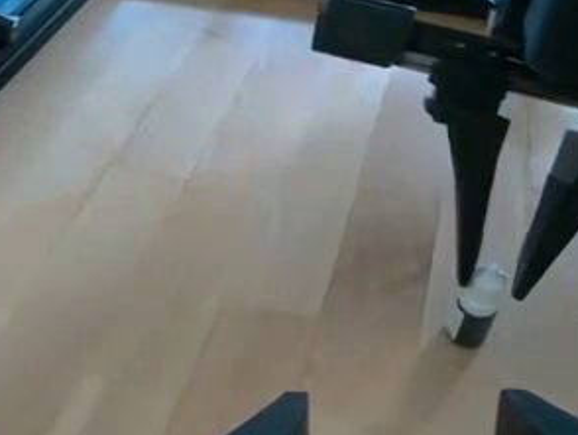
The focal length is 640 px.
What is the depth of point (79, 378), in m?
0.28
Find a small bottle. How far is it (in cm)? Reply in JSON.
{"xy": [468, 321], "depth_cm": 28.7}
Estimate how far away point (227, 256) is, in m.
0.33
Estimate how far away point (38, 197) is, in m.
0.35
